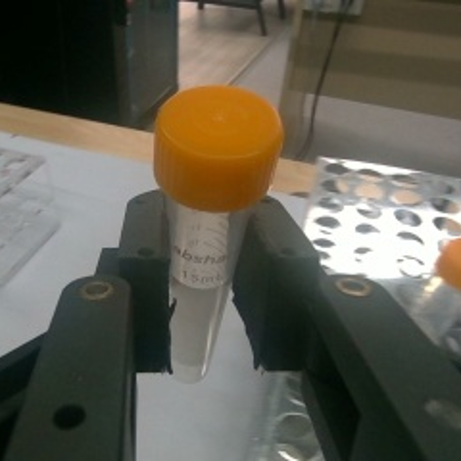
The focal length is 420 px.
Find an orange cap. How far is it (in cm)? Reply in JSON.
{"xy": [218, 129], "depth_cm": 5.9}
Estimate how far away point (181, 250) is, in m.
0.083
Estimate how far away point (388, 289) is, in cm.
22.4
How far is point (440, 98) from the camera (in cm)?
128.7
